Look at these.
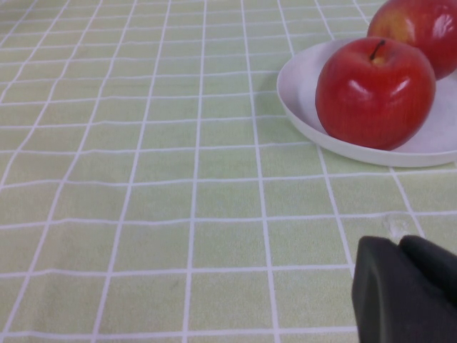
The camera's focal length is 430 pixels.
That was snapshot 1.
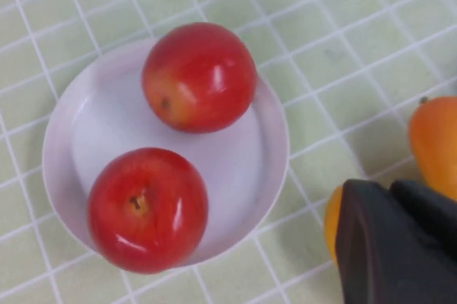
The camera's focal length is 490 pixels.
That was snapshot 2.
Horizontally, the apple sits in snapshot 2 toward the left.
